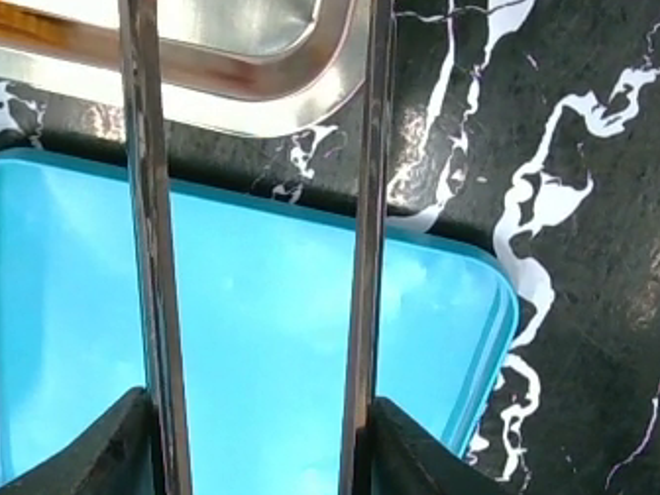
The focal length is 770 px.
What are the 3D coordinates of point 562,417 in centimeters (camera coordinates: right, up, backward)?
(8.2, -6.1, -27.6)

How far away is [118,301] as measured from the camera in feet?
0.89

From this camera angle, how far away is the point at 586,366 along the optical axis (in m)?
0.27

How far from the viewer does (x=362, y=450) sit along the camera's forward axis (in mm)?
135

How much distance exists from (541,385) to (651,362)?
0.118 ft

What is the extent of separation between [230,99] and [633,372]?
0.528 feet

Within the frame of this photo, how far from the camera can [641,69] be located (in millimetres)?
221

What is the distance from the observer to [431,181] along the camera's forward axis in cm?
24.1

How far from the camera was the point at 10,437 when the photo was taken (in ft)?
1.01

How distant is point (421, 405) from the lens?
27.7 centimetres

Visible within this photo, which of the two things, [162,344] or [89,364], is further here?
[89,364]

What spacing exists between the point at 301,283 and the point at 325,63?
0.07m

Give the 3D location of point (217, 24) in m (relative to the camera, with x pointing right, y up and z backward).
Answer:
(-0.033, 0.064, -0.225)

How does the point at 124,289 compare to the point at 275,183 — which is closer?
the point at 275,183

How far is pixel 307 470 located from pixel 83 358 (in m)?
0.10

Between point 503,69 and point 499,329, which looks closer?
point 503,69

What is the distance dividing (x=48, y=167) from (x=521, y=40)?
5.69 inches

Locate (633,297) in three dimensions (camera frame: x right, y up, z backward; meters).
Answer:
(0.096, -0.016, -0.252)

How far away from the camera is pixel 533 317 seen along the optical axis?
259 millimetres

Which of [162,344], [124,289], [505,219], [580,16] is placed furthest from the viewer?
[124,289]

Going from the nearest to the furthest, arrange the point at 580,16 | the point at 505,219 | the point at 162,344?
the point at 162,344
the point at 580,16
the point at 505,219

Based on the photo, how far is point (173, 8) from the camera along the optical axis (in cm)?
22.4

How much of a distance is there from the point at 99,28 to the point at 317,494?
0.19m
